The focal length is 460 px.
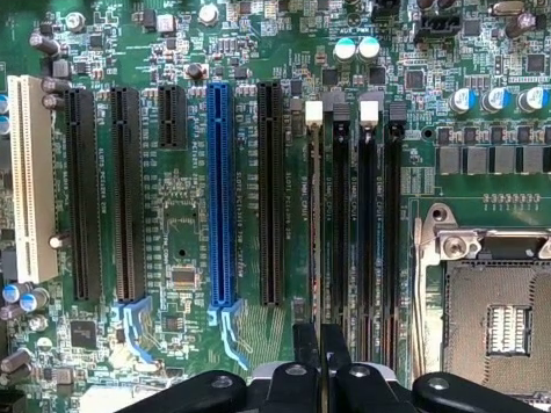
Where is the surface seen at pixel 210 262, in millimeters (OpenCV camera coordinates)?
(-27, 23, 188)

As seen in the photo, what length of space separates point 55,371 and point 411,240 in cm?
17.0

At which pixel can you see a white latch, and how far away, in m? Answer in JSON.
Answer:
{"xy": [316, 110], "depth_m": 0.169}

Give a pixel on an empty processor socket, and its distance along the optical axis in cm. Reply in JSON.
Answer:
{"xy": [502, 318], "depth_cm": 18.2}

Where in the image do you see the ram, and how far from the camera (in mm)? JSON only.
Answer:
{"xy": [316, 227], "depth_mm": 186}

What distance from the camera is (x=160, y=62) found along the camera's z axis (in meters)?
0.194

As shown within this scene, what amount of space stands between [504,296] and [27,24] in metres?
0.231

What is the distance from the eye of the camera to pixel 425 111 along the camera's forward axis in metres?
0.181

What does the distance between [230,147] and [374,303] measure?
0.285 feet

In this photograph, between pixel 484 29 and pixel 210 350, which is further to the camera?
pixel 210 350

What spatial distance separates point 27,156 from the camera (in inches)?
7.39

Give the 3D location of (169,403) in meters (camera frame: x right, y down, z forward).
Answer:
(-0.022, 0.041, 0.094)

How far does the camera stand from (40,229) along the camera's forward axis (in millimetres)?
193

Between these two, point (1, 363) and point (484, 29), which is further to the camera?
point (1, 363)

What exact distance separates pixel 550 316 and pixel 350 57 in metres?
0.130

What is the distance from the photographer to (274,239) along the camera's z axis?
0.186 m

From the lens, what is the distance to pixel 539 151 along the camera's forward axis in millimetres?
173

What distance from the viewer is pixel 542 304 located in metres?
0.180

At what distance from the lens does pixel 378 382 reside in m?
0.106
